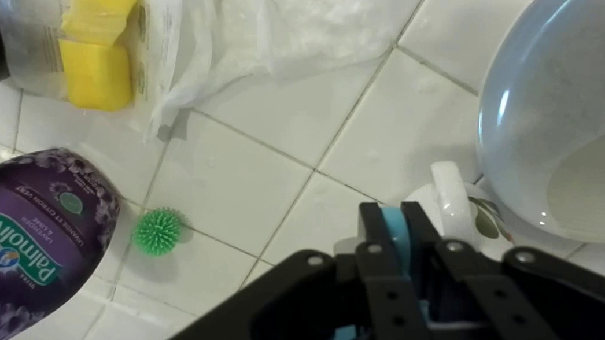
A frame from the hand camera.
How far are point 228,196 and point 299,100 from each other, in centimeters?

11 centimeters.

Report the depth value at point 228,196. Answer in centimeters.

36 centimeters.

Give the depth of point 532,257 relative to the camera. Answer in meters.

0.12 meters.

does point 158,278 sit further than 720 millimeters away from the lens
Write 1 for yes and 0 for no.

0

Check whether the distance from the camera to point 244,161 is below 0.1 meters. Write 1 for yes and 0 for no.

0

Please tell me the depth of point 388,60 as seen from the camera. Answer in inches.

11 inches.

